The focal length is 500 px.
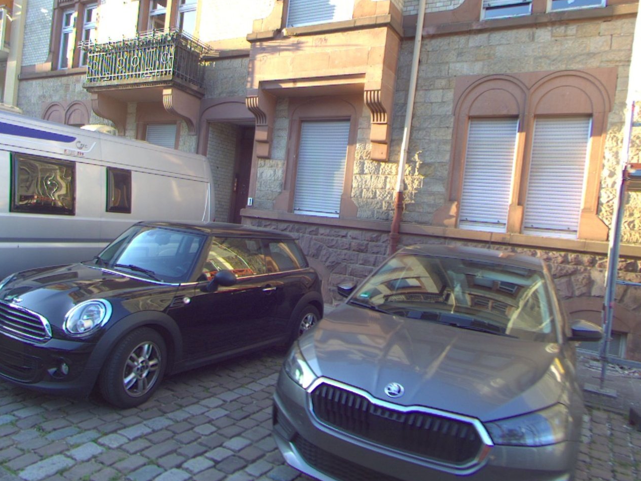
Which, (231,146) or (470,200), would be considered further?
(231,146)

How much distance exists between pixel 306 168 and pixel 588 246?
16.8 feet

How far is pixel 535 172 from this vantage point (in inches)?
316

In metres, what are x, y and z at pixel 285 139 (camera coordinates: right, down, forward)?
(-0.72, -1.97, 10.06)

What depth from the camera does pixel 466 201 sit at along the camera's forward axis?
8.52 m

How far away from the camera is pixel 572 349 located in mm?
3284

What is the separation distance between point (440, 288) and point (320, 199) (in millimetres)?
5296

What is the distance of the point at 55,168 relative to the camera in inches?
233

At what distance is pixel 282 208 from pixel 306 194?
546mm

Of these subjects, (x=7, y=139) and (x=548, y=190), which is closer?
(x=7, y=139)

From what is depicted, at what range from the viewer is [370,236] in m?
8.96

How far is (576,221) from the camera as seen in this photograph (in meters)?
7.75

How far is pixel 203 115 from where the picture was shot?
11158mm

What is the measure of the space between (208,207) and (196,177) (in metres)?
0.51

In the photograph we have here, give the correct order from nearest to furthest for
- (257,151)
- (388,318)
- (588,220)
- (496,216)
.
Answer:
(388,318) → (588,220) → (496,216) → (257,151)

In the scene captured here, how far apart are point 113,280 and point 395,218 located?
5.57 m

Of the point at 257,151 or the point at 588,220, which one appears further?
the point at 257,151

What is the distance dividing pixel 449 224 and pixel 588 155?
87.5 inches

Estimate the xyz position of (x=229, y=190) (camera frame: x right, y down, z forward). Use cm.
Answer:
(-223, -117, 1205)

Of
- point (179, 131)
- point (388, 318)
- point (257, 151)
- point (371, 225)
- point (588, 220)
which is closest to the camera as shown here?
point (388, 318)

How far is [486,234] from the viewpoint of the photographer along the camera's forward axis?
26.2 feet

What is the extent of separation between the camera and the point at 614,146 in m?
7.38

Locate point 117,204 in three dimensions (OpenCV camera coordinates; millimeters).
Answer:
(-2763, -473, 6602)
